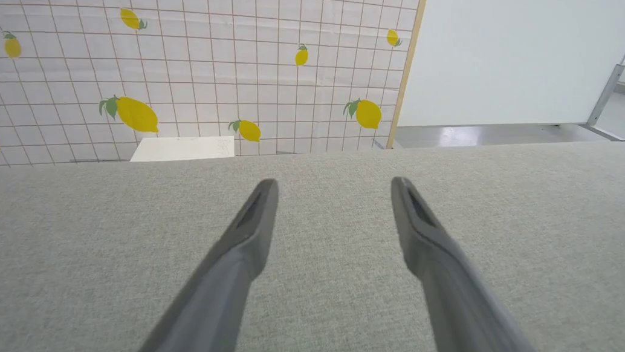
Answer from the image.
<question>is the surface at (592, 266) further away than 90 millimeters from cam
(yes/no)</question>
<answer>Yes</answer>
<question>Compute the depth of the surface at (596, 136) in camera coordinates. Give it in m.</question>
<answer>1.322 meters</answer>
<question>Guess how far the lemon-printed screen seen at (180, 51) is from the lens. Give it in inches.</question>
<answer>25.7 inches</answer>
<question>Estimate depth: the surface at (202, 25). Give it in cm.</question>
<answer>63.5 centimeters</answer>
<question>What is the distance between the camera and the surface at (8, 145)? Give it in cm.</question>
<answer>68.3 centimeters</answer>
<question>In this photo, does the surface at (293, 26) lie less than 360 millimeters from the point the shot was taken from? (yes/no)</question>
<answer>No</answer>
